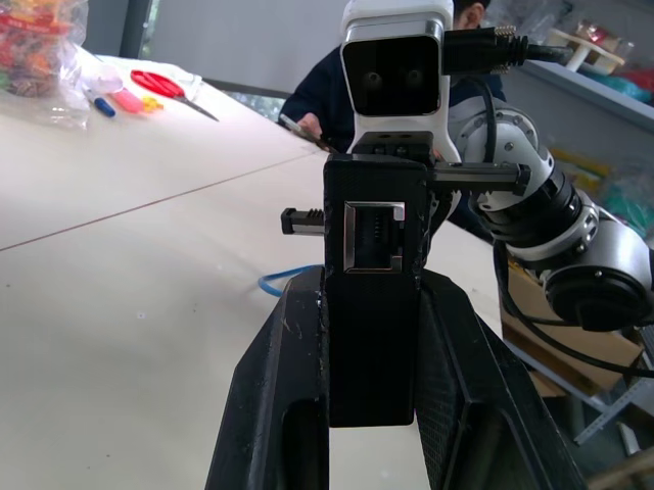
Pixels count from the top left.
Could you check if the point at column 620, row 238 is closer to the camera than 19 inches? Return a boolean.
true
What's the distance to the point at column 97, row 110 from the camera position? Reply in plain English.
Maybe 19.8 inches.
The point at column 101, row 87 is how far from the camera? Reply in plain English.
Roughly 20.4 inches from the viewpoint.
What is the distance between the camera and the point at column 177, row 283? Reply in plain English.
I'd estimate 12.2 inches.
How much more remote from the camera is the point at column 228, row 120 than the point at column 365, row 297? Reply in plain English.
Roughly 24.4 inches.
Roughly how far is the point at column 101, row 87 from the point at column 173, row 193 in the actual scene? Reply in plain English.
The distance is about 8.8 inches.
